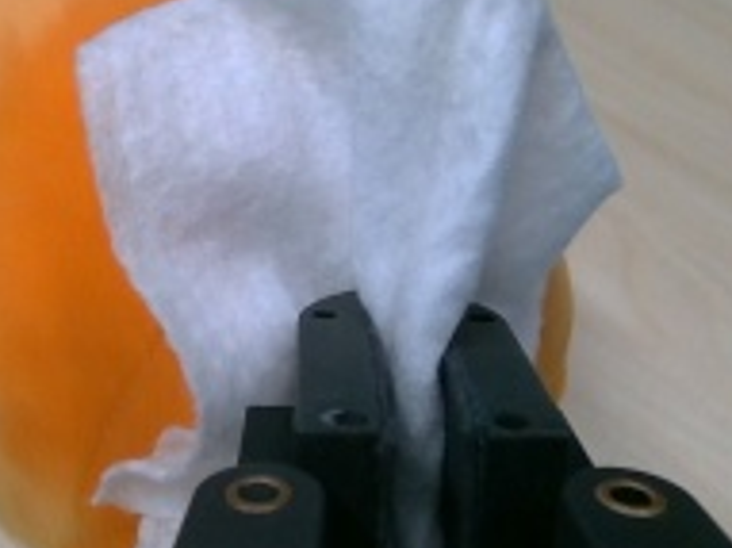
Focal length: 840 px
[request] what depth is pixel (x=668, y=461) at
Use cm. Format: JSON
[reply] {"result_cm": 18.1}
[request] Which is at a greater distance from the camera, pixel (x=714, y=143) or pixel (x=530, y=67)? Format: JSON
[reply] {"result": "pixel (x=714, y=143)"}
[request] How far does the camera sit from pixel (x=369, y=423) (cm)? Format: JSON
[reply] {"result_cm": 7.5}
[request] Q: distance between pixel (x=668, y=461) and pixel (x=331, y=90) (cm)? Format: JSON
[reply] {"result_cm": 12.0}
